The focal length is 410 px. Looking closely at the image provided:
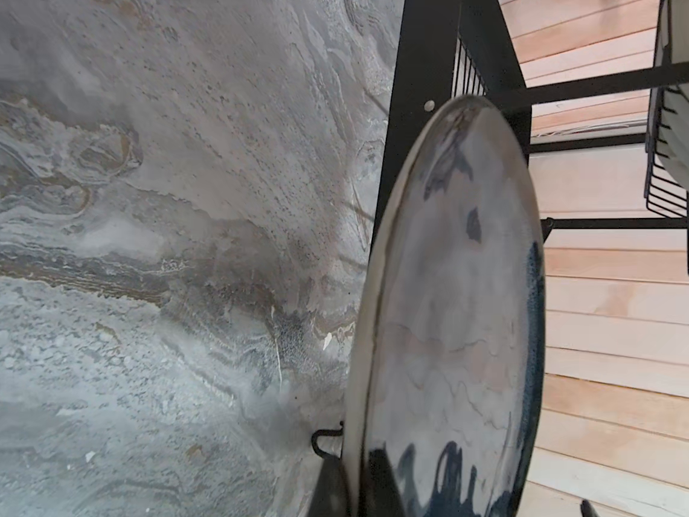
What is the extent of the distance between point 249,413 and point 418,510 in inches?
5.90

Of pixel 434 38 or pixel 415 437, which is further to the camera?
pixel 434 38

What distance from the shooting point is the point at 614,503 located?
74.8 cm

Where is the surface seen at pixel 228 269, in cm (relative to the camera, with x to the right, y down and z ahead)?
(-6.4, 0.5, 22.7)

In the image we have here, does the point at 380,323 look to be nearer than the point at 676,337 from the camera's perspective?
Yes

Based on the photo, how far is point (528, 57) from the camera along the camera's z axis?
608 millimetres

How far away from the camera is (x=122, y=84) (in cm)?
17.7

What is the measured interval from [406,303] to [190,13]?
18.2 centimetres

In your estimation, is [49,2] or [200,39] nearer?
[49,2]

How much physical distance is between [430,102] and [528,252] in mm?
174

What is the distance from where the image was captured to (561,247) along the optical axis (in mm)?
836

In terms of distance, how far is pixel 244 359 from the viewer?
0.239 m

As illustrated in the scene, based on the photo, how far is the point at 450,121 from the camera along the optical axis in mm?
111

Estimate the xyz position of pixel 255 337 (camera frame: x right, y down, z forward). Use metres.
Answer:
(-0.052, 0.044, 0.244)

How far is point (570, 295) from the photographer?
0.820 m

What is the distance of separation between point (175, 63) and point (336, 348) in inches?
8.08

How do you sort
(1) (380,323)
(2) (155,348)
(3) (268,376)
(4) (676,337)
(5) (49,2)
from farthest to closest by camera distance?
(4) (676,337) > (3) (268,376) > (2) (155,348) > (5) (49,2) > (1) (380,323)

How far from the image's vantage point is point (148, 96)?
0.610ft

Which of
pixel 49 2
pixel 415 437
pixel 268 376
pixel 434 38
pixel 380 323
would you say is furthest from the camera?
pixel 434 38

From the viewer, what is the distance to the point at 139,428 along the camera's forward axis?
19.0 centimetres

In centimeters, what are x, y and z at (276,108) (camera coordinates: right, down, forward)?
(-4.2, -8.7, 25.0)

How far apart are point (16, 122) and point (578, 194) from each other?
0.909 m

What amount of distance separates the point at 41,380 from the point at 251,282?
10.6 cm
